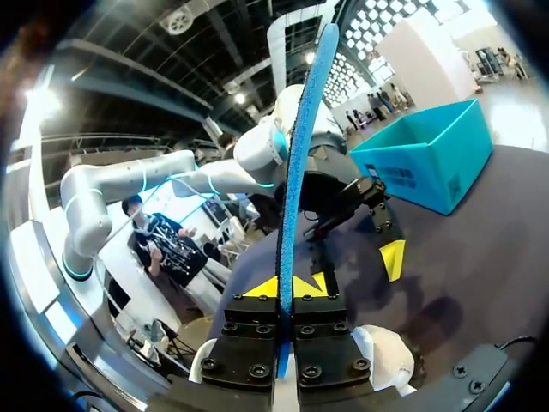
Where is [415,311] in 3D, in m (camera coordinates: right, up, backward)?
(0.168, -0.130, -0.163)

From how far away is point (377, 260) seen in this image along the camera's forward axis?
0.971ft

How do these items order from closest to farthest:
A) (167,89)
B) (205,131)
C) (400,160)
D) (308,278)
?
(400,160) → (308,278) → (167,89) → (205,131)

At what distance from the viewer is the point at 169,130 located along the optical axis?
482.7 centimetres

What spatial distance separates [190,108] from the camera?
14.971ft

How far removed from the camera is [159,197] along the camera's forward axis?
171.3 centimetres

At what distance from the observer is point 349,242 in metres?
0.404

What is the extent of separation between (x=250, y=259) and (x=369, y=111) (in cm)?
732.0

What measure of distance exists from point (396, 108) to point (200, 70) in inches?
265.57

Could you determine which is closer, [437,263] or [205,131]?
[437,263]

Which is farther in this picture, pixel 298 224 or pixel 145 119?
pixel 145 119

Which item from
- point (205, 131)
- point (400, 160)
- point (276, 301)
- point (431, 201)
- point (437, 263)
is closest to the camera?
point (276, 301)

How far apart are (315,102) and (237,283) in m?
0.648

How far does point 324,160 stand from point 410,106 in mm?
7120

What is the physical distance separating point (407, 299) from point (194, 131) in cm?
729.6

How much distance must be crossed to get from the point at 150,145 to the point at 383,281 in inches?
266.27

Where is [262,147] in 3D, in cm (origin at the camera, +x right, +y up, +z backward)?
(-4.5, 11.6, -31.2)

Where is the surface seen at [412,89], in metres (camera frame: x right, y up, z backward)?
(3.929, 3.803, -3.652)

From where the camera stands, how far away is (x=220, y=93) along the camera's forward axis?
16.311 feet

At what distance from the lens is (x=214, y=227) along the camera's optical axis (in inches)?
148.76

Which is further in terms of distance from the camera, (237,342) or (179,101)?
(179,101)

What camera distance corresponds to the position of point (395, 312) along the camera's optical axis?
18.7 centimetres

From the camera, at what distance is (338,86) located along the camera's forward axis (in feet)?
19.426
